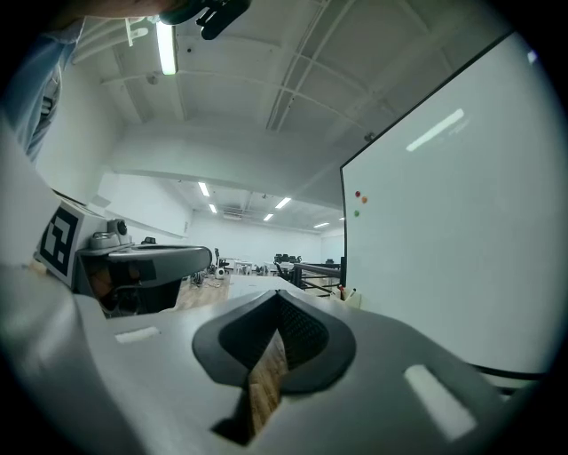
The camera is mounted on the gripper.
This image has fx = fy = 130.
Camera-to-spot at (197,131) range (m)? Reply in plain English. Looks like 1.83m.
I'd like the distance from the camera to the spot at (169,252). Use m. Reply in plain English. It's roughly 0.10m from the lens.
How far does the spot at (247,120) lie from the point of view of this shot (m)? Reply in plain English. 2.02m from the camera.
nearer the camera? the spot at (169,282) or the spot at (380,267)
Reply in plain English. Looks like the spot at (169,282).
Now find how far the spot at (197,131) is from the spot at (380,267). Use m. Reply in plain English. Best guess: 2.97m.
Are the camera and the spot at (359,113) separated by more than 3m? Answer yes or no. No.
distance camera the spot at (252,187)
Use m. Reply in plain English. Somewhere near 2.12m.
